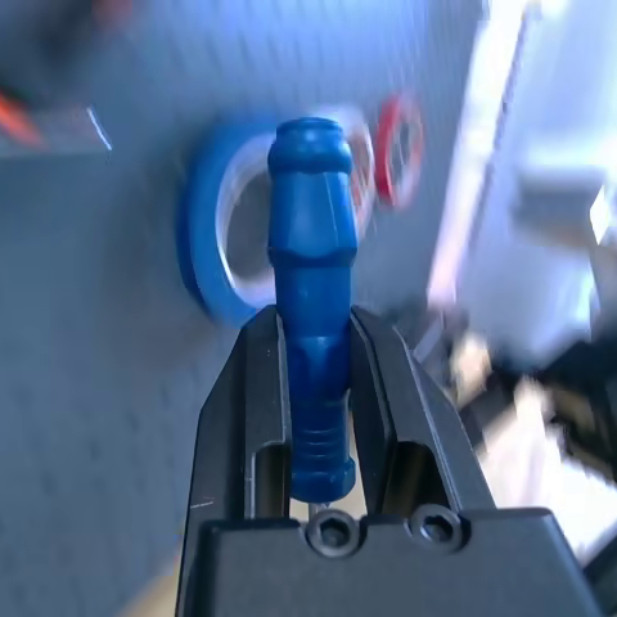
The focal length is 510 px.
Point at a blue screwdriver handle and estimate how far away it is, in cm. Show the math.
Position in the image: (312, 234)
Endpoints: (311, 118), (316, 501)
Size in pixels = sqrt((316 - 311)^2 + (501 - 118)^2) = 383 px
Real size ≈ 9.4 cm
Distance from the camera = focal length * real size / size in pixels = 510 * 9.4 / 383 = 12.5 cm
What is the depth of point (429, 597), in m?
0.055
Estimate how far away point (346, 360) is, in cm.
12.4
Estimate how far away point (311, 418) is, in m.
0.126
